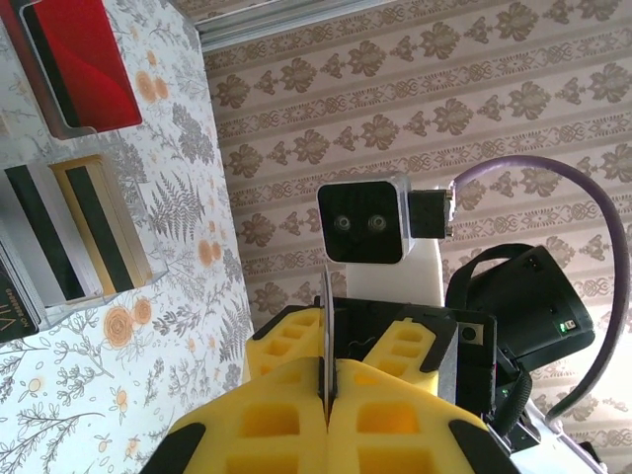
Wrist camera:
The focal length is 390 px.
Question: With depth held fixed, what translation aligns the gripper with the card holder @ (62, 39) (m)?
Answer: Shift 0.161 m left and 0.080 m up.

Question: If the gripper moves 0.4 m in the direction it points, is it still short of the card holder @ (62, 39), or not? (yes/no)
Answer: no

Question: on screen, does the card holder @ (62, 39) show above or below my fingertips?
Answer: In the 2D image, the card holder @ (62, 39) is above the fingertips.

